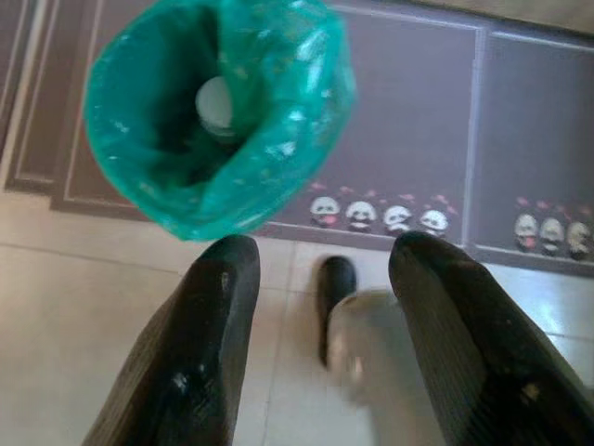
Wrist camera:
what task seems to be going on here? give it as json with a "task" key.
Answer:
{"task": "seems to be putting trash into a lined bin, with a pale item already inside the bag"}
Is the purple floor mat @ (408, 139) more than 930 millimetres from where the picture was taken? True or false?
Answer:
false
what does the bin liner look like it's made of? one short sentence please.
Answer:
it looks like thin, shiny plastic.
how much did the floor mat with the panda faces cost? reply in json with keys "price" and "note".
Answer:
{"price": null, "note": "can't tell the price from a photo"}
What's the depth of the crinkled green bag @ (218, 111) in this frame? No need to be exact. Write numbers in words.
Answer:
five hundred twenty-one millimetres
